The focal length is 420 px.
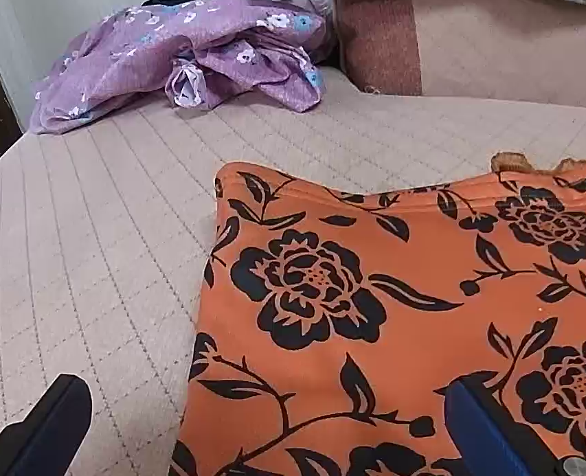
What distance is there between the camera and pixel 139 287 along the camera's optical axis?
0.910 feet

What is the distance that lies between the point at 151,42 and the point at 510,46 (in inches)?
17.83

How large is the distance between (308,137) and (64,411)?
14.72 inches

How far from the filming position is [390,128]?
16.77 inches

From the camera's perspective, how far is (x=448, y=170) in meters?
0.35

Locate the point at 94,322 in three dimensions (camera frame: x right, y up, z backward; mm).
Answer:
(-132, -56, -256)

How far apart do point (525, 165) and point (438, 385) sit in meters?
0.22

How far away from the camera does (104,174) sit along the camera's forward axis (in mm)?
418

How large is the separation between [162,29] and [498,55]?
43.2 cm

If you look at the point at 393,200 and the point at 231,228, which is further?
the point at 393,200

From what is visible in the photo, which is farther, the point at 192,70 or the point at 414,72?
the point at 414,72

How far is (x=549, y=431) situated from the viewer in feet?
0.45

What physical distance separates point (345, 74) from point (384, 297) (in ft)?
1.49

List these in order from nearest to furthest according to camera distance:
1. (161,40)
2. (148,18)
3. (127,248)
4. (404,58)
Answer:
(127,248) → (161,40) → (404,58) → (148,18)

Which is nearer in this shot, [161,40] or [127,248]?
[127,248]

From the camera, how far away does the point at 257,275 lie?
216 mm

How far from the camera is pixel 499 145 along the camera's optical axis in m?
0.38

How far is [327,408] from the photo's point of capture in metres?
0.16

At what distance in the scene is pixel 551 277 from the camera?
21.3 centimetres

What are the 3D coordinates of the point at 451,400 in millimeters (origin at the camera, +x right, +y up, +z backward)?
(44, -44, -105)

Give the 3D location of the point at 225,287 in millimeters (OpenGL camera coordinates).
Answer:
(-34, -25, -214)

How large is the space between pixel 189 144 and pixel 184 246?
167 millimetres

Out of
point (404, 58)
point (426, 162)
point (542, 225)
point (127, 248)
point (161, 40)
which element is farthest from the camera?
point (404, 58)
